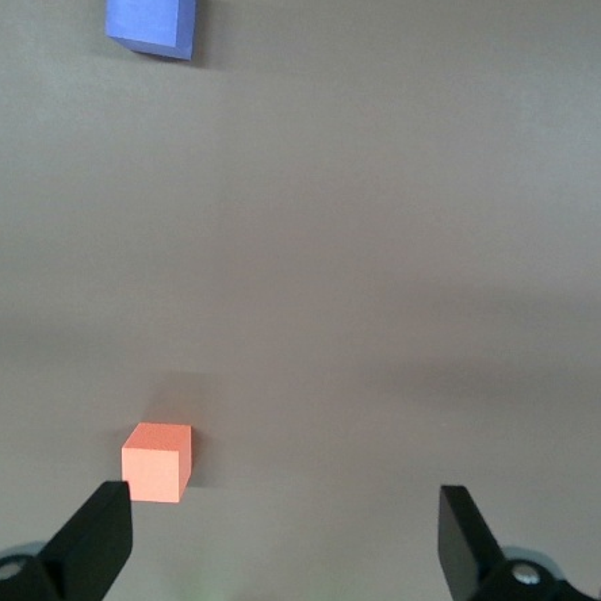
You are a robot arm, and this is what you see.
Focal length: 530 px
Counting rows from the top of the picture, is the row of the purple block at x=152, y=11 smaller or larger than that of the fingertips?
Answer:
Smaller
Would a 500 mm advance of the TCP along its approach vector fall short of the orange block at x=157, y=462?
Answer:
No
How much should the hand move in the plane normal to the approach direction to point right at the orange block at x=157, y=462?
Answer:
Left 162 mm, down 152 mm
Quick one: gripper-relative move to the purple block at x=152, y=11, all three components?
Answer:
Left 132 mm, up 274 mm, forward 311 mm
